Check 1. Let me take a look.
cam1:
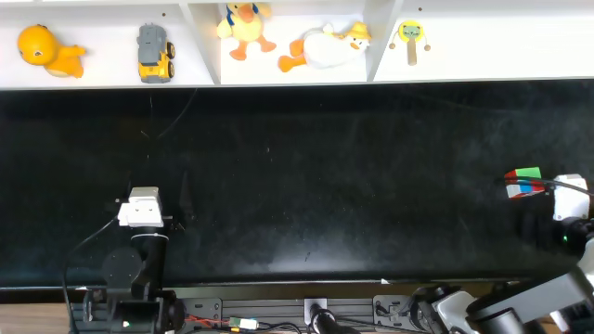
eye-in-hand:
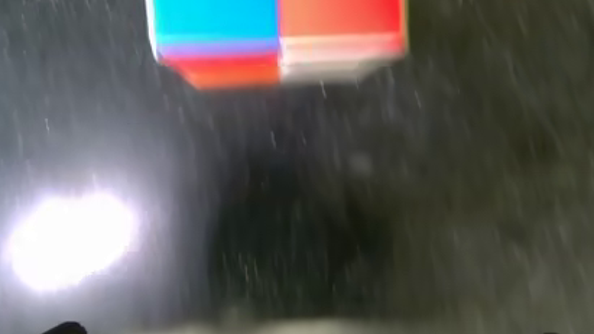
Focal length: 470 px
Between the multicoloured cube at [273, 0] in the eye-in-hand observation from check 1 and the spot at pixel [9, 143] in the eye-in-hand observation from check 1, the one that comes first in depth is the multicoloured cube at [273, 0] in the eye-in-hand observation from check 1.
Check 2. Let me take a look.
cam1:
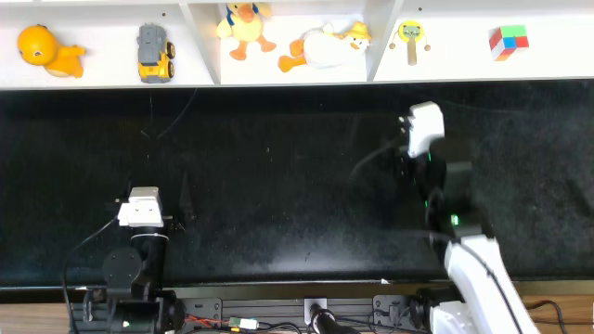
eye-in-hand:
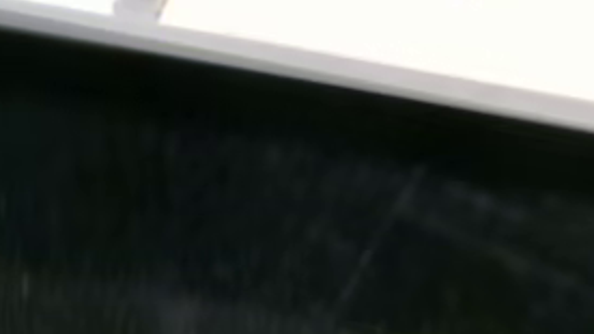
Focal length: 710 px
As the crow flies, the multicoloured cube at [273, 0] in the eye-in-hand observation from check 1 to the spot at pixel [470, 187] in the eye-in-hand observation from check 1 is 8.8 centimetres.
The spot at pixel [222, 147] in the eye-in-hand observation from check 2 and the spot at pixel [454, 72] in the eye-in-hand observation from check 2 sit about 11.9 centimetres from each other.
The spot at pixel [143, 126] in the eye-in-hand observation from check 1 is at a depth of 14.1 centimetres.
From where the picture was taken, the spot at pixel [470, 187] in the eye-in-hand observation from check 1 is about 14.6 centimetres away.
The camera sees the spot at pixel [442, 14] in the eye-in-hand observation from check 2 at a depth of 20.1 centimetres.
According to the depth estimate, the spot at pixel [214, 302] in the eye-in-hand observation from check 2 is 24.1 centimetres from the camera.
